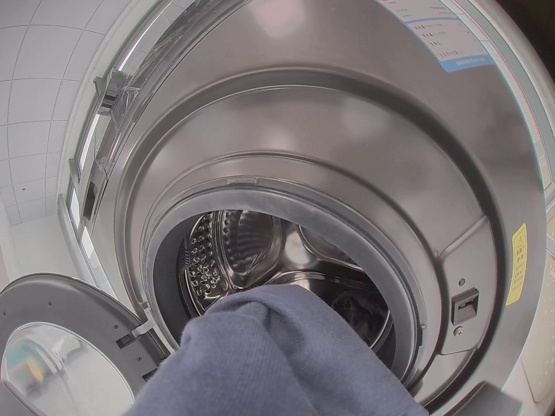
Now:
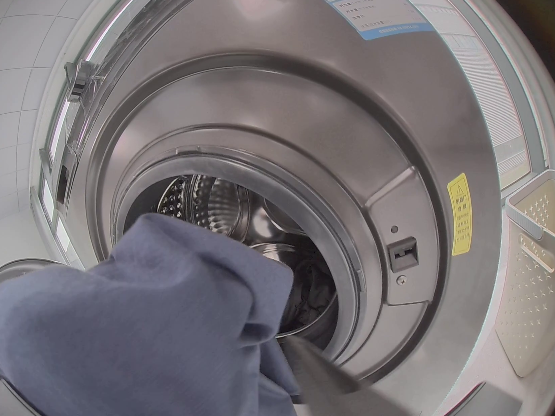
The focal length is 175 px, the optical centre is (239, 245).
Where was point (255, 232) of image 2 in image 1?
[286, 258]
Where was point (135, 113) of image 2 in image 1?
[174, 133]
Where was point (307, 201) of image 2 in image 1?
[381, 251]
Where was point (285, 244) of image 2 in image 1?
[316, 273]
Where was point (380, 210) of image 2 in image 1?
[452, 262]
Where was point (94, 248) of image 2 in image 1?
[121, 269]
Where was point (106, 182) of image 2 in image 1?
[137, 205]
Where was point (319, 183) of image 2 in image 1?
[396, 231]
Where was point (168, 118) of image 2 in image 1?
[214, 141]
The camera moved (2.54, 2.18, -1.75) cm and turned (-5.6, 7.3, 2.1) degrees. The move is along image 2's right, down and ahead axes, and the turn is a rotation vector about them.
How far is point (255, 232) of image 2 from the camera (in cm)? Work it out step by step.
Same point in image 1: (286, 258)
Lens distortion: small
Corrected for the turn = (286, 258) rotated by (5.6, -7.3, -2.1) degrees = (263, 239)
Parallax in x = 263 - 255 = 8 px, too small to triangulate
Estimated depth ≈ 45.2 cm
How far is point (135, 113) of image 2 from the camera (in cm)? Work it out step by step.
Same point in image 1: (174, 133)
Lens distortion: too large to triangulate
Estimated depth ≈ 12.9 cm
